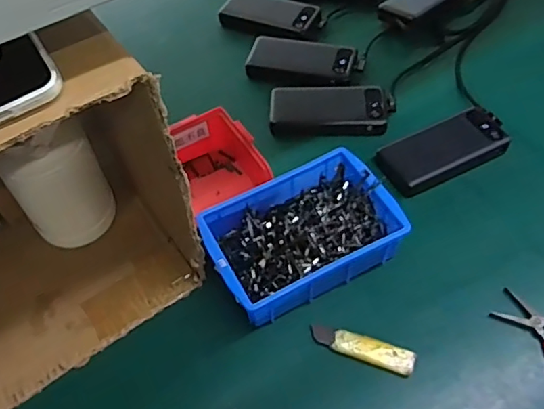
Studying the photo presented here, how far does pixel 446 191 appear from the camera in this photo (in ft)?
2.246

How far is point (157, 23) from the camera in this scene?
90.8 cm

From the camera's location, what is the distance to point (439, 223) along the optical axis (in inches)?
26.12

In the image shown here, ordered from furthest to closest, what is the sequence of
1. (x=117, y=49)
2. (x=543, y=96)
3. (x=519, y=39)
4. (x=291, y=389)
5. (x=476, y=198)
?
(x=519, y=39) → (x=543, y=96) → (x=476, y=198) → (x=291, y=389) → (x=117, y=49)

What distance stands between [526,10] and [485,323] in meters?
0.572

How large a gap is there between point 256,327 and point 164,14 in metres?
0.587

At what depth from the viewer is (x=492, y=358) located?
0.580 meters

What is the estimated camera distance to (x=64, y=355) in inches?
23.19

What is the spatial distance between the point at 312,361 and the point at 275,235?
0.457ft

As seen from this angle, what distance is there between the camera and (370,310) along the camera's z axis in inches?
23.73

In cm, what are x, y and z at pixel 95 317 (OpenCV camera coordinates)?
(-20.0, 12.8, 61.0)

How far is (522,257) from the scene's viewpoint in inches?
25.40

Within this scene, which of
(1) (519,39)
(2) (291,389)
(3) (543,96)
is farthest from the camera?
(1) (519,39)

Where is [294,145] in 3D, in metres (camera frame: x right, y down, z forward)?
(0.031, -0.083, 0.765)

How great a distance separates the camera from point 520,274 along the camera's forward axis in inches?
24.86

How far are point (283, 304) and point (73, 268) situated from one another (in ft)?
0.882

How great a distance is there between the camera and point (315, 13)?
0.882 meters

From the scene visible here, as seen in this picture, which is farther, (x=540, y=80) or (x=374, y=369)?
(x=540, y=80)

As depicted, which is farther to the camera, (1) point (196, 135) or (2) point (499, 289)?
(1) point (196, 135)

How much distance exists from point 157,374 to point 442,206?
0.386 meters

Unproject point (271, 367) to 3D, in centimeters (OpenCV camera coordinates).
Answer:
(-0.1, 17.1, 58.0)

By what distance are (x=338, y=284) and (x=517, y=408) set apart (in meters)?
0.207

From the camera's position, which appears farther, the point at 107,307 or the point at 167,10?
the point at 167,10
